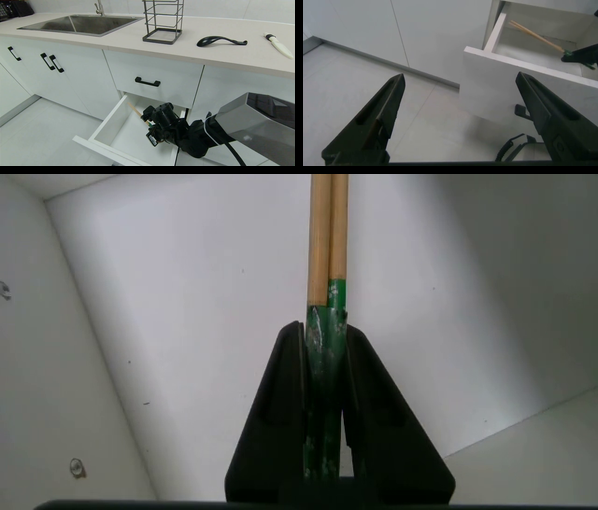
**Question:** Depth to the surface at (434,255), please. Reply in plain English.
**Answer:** I'd estimate 22 cm.

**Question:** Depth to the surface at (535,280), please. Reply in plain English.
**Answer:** I'd estimate 22 cm.

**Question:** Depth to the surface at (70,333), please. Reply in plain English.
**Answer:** I'd estimate 19 cm.

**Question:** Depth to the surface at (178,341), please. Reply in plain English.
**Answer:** I'd estimate 21 cm.

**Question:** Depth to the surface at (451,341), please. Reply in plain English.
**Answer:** I'd estimate 21 cm.

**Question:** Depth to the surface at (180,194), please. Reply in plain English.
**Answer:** I'd estimate 23 cm.

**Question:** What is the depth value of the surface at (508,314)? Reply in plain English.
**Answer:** 21 cm.

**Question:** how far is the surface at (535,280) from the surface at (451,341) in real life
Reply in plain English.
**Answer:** Roughly 8 cm in a straight line.

